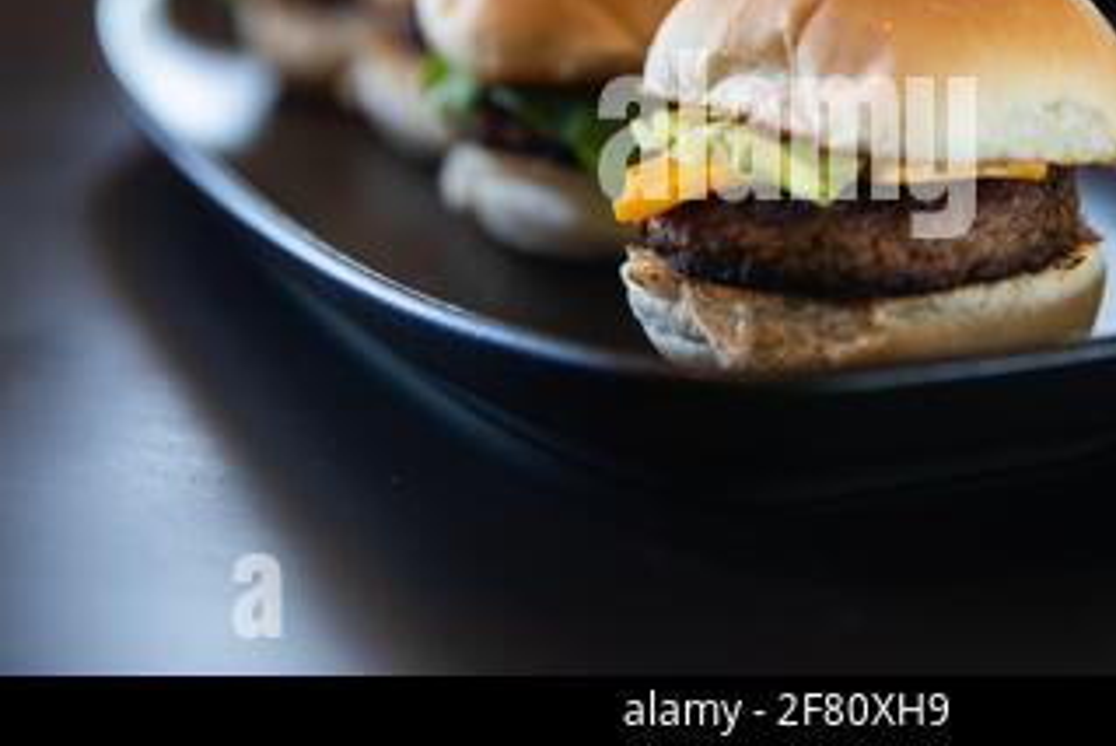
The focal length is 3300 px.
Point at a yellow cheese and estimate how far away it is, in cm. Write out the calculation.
Location: (697, 180)
Opposite edges: (624, 187), (1047, 166)
Span in the image = √((1047 - 624)² + (187 - 166)²) = 424 px
Physical span ≈ 6.6 cm
Depth = focal length × physical span / span in the image = 3300 × 6.6 / 424 = 51.4 cm
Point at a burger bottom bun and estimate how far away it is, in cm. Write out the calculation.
Location: (855, 323)
Opposite edges: (641, 323), (1096, 309)
Span in the image = √((1096 - 641)² + (323 - 309)²) = 455 px
Physical span ≈ 6.9 cm
Depth = focal length × physical span / span in the image = 3300 × 6.9 / 455 = 50.0 cm
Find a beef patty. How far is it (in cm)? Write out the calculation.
Location: (869, 239)
Opposite edges: (652, 250), (1093, 232)
Span in the image = √((1093 - 652)² + (250 - 232)²) = 441 px
Physical span ≈ 6.7 cm
Depth = focal length × physical span / span in the image = 3300 × 6.7 / 441 = 50.1 cm
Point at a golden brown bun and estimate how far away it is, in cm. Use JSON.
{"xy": [897, 36], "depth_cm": 49.4}
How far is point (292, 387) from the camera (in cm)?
52.4
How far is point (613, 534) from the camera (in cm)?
46.2
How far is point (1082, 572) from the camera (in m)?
0.450
